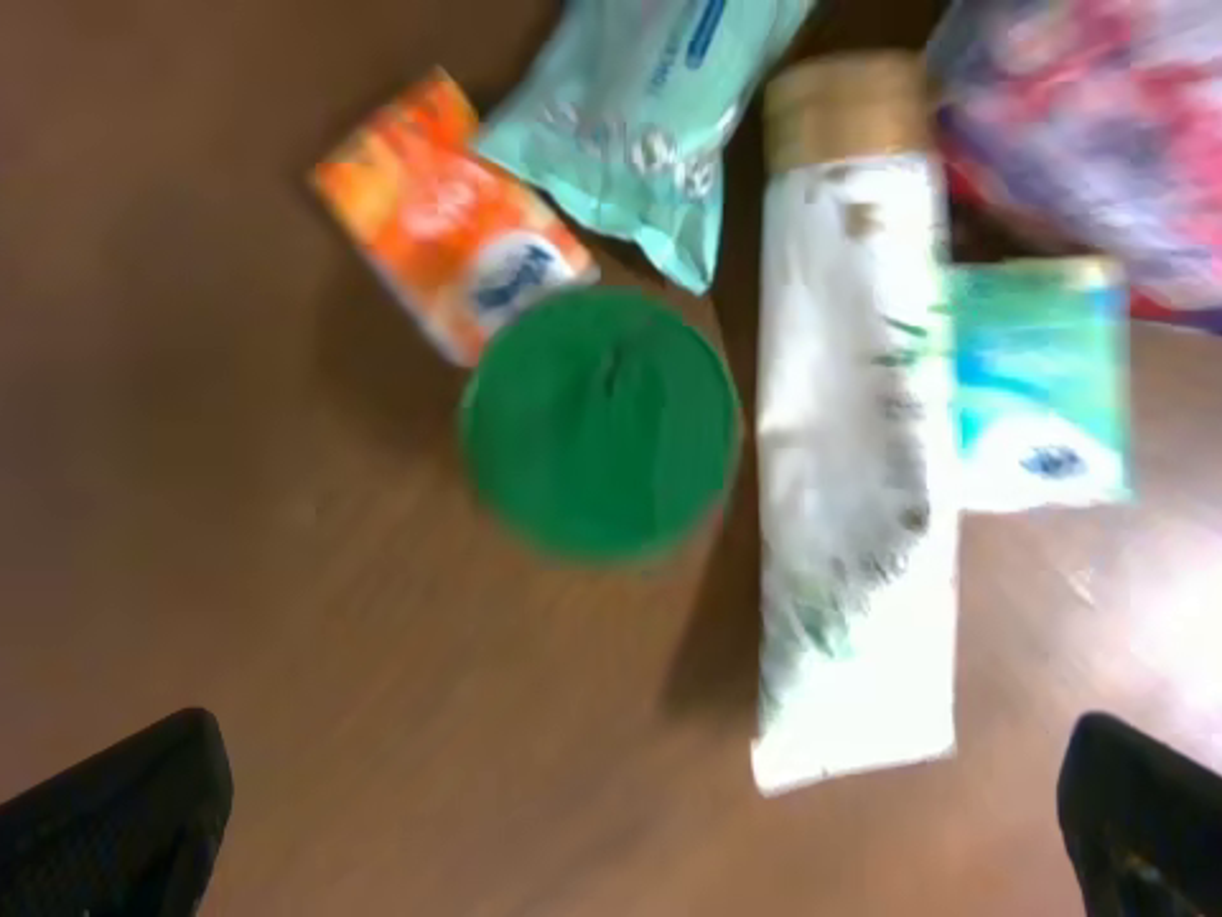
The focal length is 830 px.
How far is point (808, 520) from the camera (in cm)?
26.3
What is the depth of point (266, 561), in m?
0.298
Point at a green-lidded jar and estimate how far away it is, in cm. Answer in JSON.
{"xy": [596, 421], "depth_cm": 20.2}
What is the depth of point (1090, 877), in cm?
8.9
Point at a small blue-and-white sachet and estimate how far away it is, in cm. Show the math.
Position in the image: (1047, 383)
Opposite edges: (1037, 261), (1045, 506)
Apparent size = √((1045 − 1037)² + (506 − 261)²) = 245 px
True size ≈ 7.8 cm
Distance = focal length × true size / apparent size = 830 × 7.8 / 245 = 26.4 cm
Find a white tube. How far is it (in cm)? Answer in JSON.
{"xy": [851, 434], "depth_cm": 26.1}
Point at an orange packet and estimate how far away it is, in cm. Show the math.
Position in the image: (444, 243)
Opposite edges: (380, 276), (510, 174)
Apparent size = √((510 − 380)² + (276 − 174)²) = 165 px
True size ≈ 5.3 cm
Distance = focal length × true size / apparent size = 830 × 5.3 / 165 = 26.7 cm
